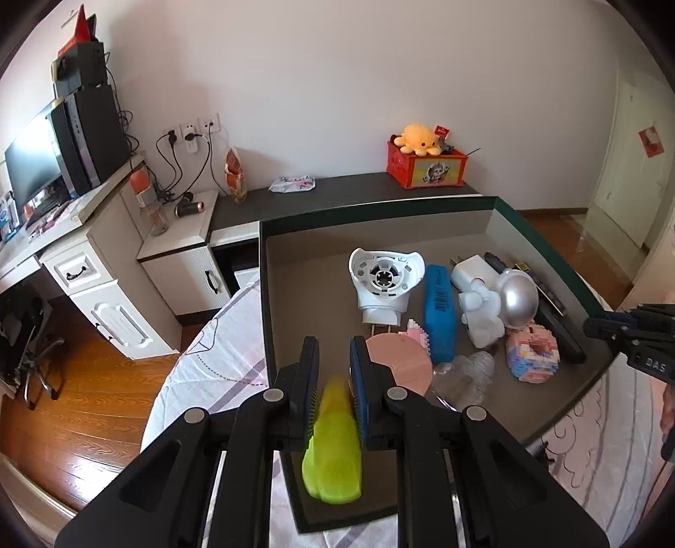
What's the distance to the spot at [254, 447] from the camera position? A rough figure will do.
~52 mm
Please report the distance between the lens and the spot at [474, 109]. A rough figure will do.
~1018 mm
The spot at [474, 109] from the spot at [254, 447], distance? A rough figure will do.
~1561 mm
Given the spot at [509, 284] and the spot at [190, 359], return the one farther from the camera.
The spot at [190, 359]
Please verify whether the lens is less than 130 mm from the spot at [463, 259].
Nope
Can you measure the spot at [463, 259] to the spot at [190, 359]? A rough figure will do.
~294 mm
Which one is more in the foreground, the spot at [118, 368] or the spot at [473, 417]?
The spot at [473, 417]
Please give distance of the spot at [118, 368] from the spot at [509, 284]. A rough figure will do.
~1442 mm
